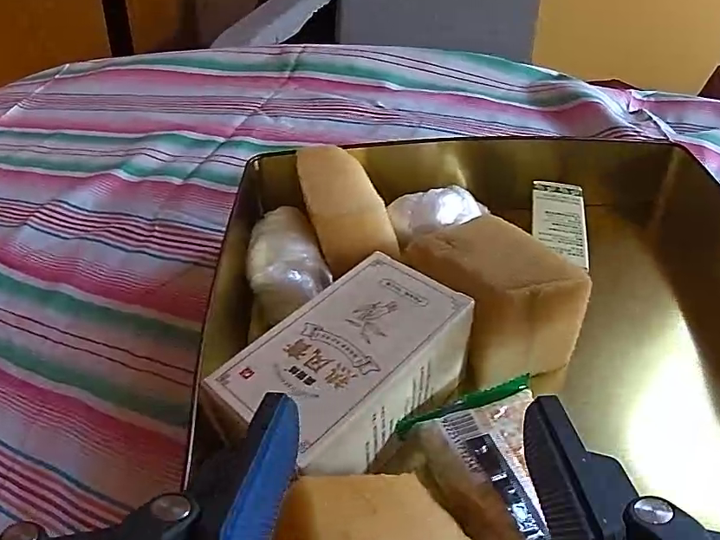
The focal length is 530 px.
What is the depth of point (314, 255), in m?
0.247
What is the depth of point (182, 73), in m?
0.479
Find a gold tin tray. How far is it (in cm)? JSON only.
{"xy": [684, 379], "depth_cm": 23.4}
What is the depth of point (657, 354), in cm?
24.5
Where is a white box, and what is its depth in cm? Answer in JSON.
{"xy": [376, 348], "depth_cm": 18.2}
